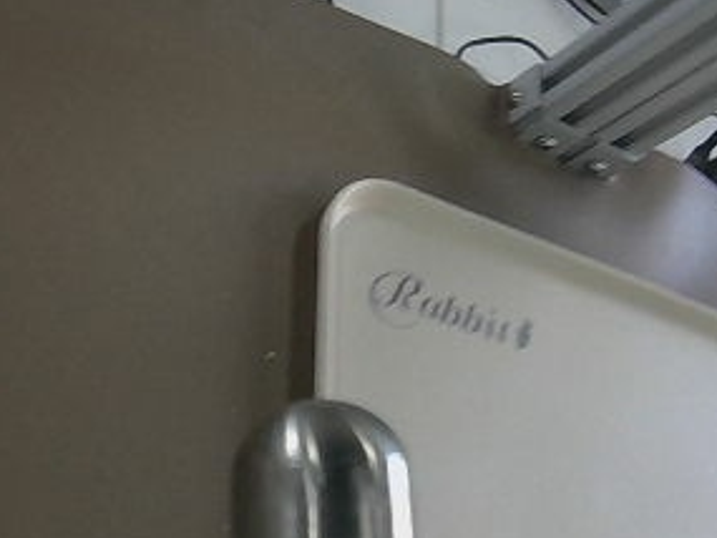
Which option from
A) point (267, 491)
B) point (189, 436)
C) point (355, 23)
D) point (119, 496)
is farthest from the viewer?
point (355, 23)

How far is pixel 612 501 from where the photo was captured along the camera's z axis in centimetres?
57.1

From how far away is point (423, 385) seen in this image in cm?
52.7

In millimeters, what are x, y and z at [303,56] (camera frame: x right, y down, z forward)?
(-28, -105, 580)

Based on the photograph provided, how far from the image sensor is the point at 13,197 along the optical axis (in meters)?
0.441

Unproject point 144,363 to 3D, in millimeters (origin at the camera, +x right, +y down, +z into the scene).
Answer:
(-82, 36, 442)

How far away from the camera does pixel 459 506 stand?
50.8 centimetres

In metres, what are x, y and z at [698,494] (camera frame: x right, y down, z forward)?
(0.172, 0.115, 0.612)

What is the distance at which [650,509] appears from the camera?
58.5 cm

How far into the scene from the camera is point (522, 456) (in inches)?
21.54

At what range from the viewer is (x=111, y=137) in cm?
48.5

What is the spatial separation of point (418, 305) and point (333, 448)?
0.407 metres

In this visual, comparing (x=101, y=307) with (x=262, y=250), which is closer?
(x=101, y=307)

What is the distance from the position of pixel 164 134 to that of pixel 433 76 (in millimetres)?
189

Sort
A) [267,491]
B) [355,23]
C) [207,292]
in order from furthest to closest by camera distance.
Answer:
[355,23]
[207,292]
[267,491]

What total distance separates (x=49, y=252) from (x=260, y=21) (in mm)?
191

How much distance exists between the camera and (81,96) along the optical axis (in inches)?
19.04

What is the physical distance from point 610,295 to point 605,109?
5.41 inches

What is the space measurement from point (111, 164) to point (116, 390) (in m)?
0.102

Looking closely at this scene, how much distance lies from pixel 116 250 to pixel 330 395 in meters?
0.107

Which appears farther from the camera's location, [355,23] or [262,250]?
[355,23]

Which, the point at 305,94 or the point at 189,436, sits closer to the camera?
the point at 189,436

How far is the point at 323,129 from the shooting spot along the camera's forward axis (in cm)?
56.3
